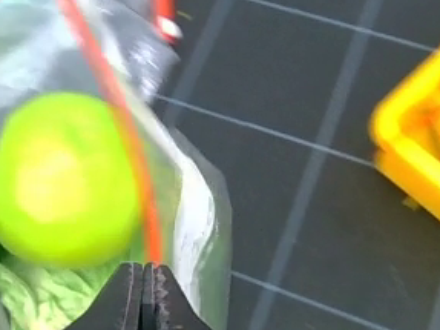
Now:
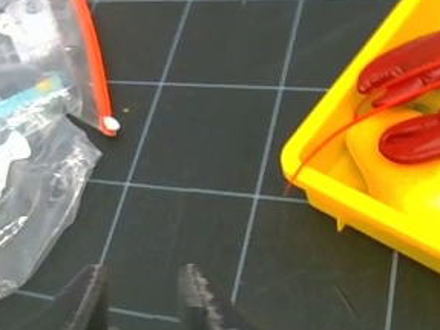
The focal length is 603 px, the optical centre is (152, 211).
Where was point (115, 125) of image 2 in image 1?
[175, 31]
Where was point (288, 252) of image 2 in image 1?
[348, 216]
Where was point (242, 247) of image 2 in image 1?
[300, 201]
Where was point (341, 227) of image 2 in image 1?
[409, 202]
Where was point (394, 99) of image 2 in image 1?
out of view
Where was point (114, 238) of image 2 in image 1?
hidden
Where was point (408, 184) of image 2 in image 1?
out of view
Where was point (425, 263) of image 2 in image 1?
out of view
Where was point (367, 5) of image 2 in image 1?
out of view
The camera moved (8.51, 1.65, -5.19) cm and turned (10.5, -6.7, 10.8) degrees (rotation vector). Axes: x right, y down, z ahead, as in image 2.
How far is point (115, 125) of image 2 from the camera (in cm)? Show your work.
Same point in image 1: (175, 31)
Lens distortion: small
With the camera's turn undone = (175, 31) rotated by (-10.5, 6.7, -10.8) degrees = (221, 137)
Parallax in x = 221 − 115 = 106 px
Pixels from centre = 221 − 152 = 69 px
Depth = (focal length × move right − pixels from centre × move ahead) / parallax = (603 × 8.51 − 69 × (-5.19)) / 106 = (5131.53 − (-358.11)) / 106 = 5489.64 / 106 = 51.8 cm
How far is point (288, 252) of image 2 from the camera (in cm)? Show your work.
Same point in image 1: (348, 216)
Lens distortion: small
With the camera's turn undone = (348, 216) rotated by (-10.5, 6.7, -10.8) degrees = (440, 284)
Parallax in x = 440 − 288 = 152 px
Pixels from centre = 440 − 152 = 288 px
Depth = (focal length × move right − pixels from centre × move ahead) / parallax = (603 × 8.51 − 288 × (-5.19)) / 152 = (5131.53 − (-1494.72)) / 152 = 6626.25 / 152 = 43.6 cm
